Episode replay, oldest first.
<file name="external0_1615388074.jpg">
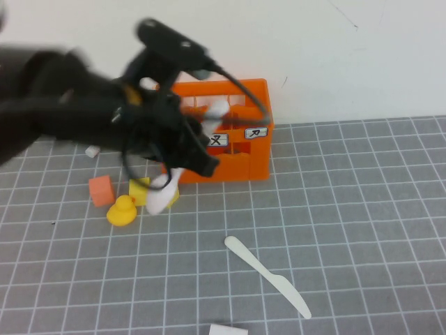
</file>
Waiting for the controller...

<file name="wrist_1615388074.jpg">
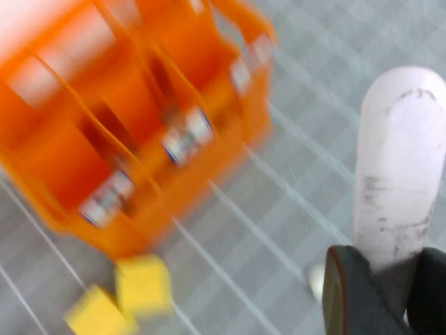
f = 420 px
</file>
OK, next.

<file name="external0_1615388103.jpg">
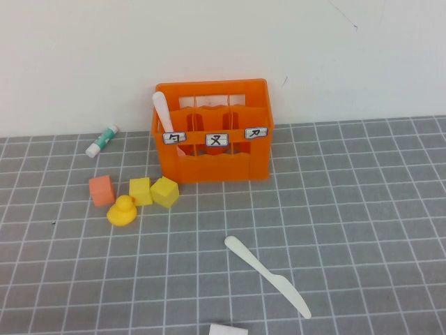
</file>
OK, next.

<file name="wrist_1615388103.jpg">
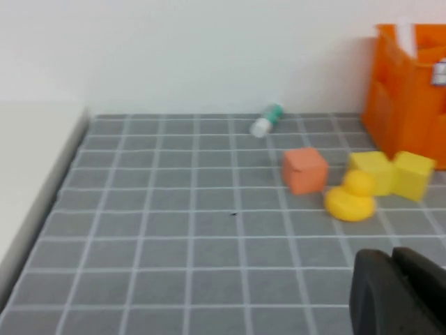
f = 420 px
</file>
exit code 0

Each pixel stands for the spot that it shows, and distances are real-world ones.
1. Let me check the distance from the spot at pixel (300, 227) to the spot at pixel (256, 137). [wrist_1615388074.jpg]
roughly 10.3 cm
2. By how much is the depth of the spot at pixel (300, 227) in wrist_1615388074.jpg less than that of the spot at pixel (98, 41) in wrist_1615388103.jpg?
15.8 cm
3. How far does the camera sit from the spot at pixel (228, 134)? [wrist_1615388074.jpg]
roughly 38.6 cm
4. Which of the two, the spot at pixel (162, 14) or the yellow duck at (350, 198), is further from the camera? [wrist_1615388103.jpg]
the spot at pixel (162, 14)
